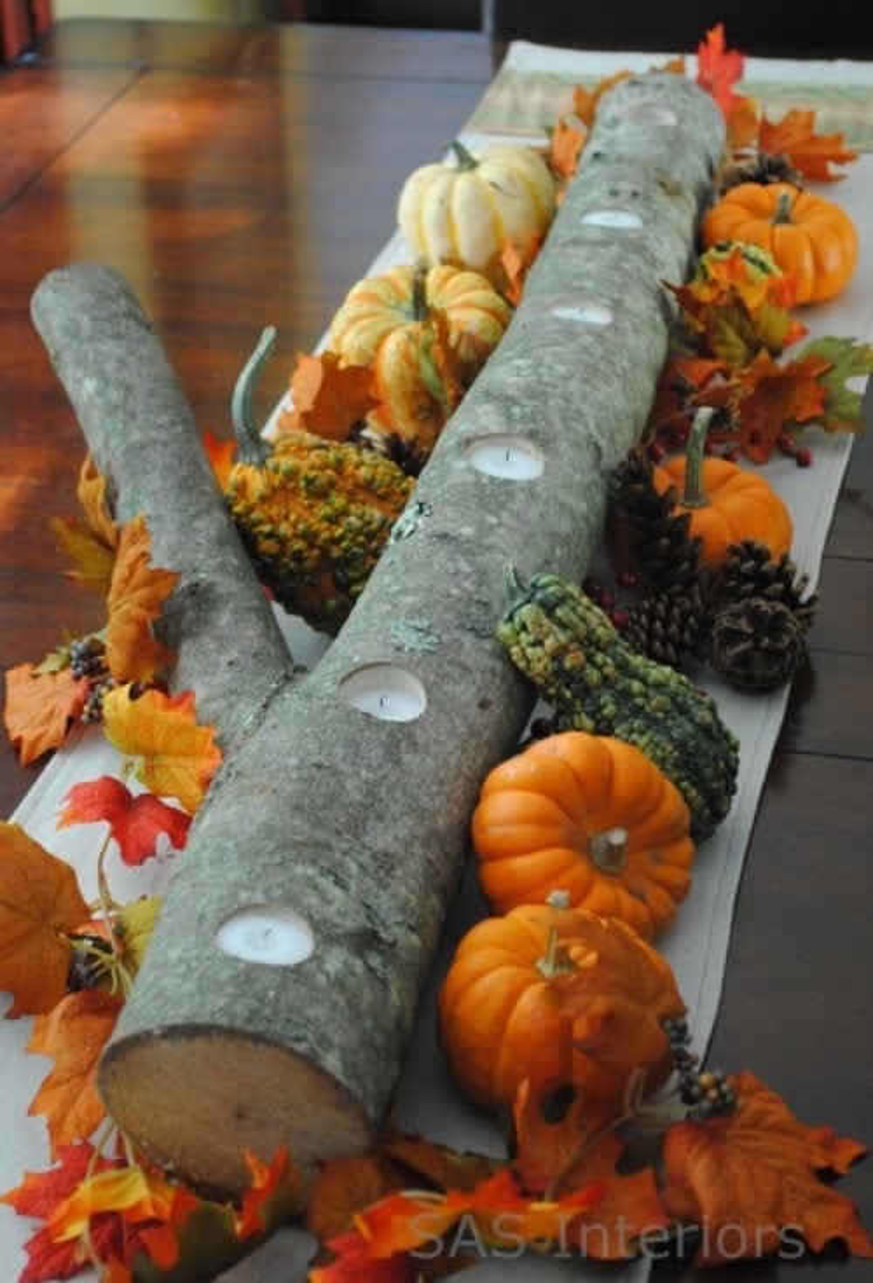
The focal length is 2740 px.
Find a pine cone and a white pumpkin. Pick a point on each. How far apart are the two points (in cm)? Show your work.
Pine cone: at (653, 529), depth ~ 130.7 cm
White pumpkin: at (477, 205), depth ~ 161.6 cm
Offset across the image ~ 21.9 cm
Depth offset = 161.6 - 130.7 = 30.9 cm
Total distance = sqrt(offset across the image**2 + depth offset**2) = sqrt(21.9**2 + 30.9**2) = 37.9 cm
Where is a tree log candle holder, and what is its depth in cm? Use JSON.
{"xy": [405, 781], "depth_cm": 112.0}
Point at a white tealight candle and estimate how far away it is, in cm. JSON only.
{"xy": [266, 936], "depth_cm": 104.5}
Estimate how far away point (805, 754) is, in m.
1.255
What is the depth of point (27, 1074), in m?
1.110
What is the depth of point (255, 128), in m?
1.955
